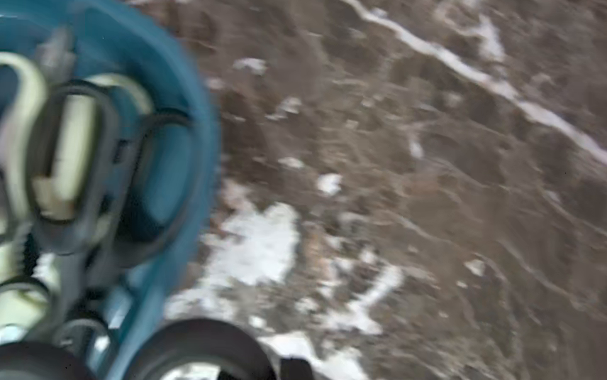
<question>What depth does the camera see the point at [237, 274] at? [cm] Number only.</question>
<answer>21.6</answer>
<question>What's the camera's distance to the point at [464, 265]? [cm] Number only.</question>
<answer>22.3</answer>
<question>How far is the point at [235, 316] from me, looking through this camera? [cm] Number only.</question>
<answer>21.7</answer>
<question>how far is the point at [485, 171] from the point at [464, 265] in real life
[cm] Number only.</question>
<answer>3.9</answer>
